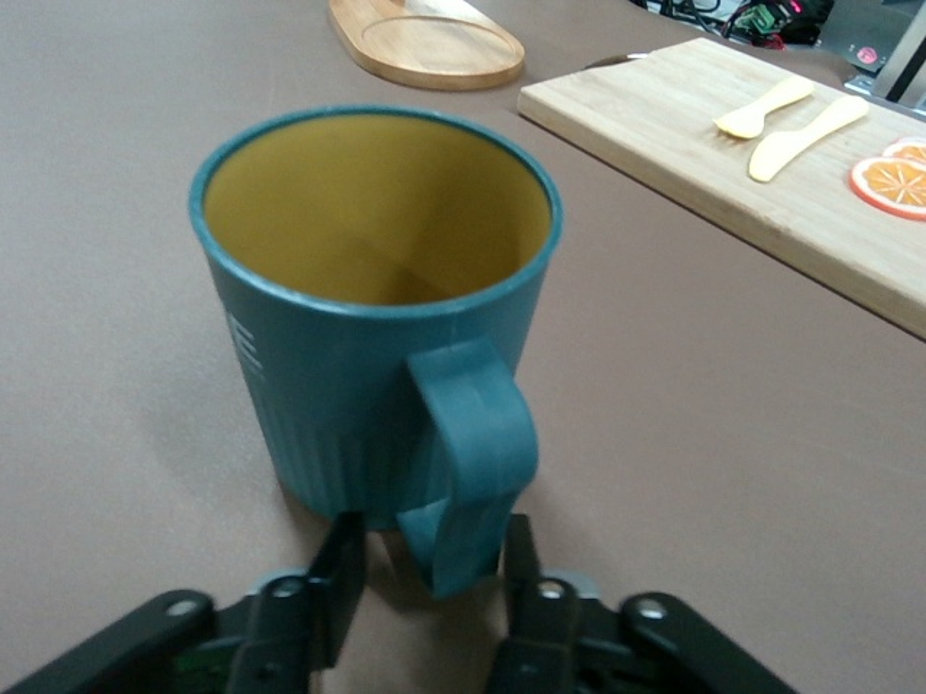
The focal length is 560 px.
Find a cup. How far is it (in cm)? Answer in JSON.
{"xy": [378, 239], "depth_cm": 16.7}
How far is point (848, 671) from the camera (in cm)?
15.7
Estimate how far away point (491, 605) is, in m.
0.16
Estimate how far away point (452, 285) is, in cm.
16.9
